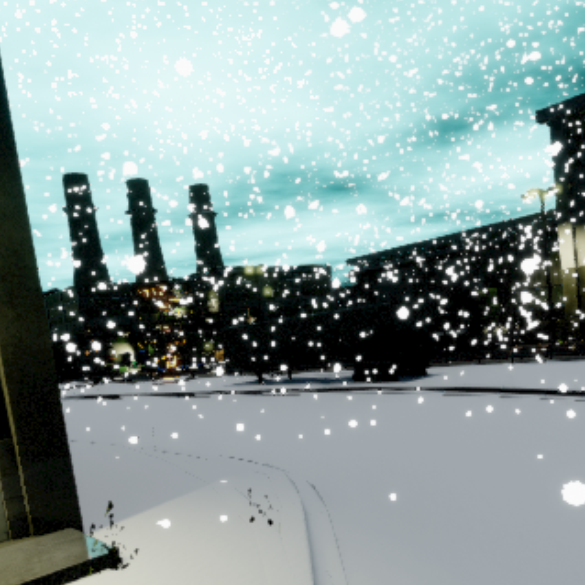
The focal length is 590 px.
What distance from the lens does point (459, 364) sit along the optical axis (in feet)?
105

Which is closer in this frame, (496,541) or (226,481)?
(496,541)

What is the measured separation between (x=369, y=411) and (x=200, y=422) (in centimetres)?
711

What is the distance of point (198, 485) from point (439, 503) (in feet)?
16.0

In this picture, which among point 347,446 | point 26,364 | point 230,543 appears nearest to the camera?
point 230,543

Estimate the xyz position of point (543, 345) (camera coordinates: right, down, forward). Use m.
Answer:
(15.97, 3.46, 35.69)

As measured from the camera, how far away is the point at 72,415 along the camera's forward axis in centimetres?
3385

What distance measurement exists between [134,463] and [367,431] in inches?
244

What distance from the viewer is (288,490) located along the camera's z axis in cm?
976

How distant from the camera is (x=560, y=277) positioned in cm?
4212

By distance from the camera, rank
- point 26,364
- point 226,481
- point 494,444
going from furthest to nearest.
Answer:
point 494,444, point 226,481, point 26,364

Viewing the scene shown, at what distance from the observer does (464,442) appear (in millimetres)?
12825

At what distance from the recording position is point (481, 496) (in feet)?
28.8

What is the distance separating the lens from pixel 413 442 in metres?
13.6

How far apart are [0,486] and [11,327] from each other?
232cm

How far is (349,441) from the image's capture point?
14980 millimetres

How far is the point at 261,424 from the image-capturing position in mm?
20349

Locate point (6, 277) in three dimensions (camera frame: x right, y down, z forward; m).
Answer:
(-4.03, -0.11, 9.00)

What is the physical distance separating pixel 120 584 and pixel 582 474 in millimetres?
7408

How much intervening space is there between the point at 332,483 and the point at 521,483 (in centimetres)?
359

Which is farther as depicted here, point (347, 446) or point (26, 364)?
point (347, 446)

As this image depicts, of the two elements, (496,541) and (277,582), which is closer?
(277,582)

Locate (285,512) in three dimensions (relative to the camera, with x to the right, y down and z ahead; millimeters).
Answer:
(-103, 3358, 8514)
